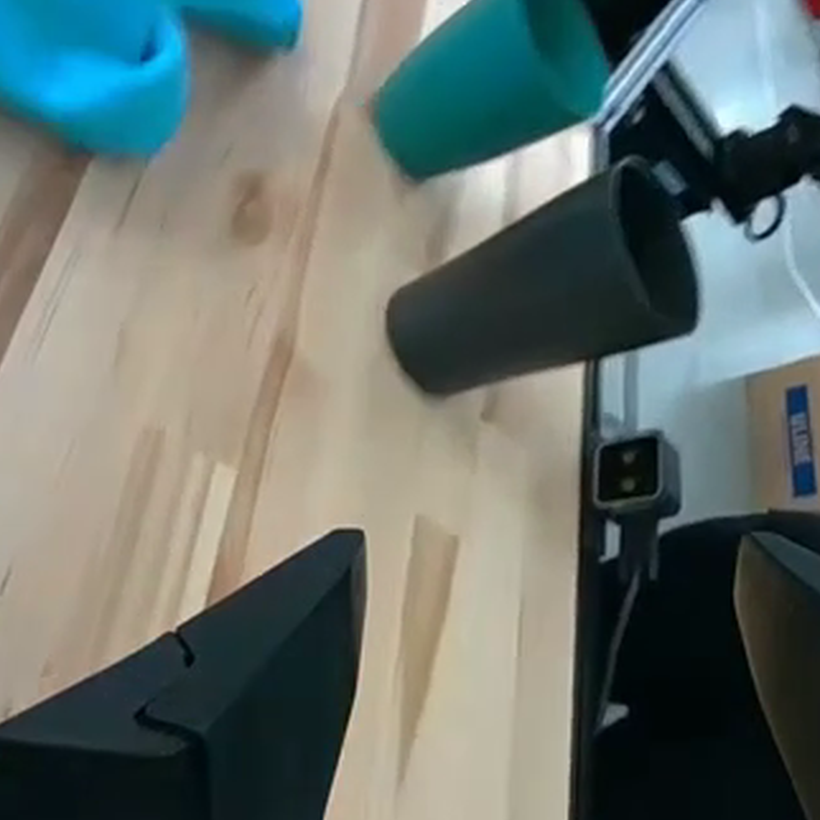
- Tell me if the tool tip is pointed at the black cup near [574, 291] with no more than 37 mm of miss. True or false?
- true
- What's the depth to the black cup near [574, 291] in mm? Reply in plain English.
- It's roughly 329 mm from the lens.
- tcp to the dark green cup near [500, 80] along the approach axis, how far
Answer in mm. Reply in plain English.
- The dark green cup near [500, 80] is 308 mm ahead.
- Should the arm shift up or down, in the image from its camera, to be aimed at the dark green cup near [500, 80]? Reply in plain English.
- Up, in its own frame.
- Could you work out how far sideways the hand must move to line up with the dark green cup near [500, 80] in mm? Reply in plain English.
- Just about 8 mm to the left.
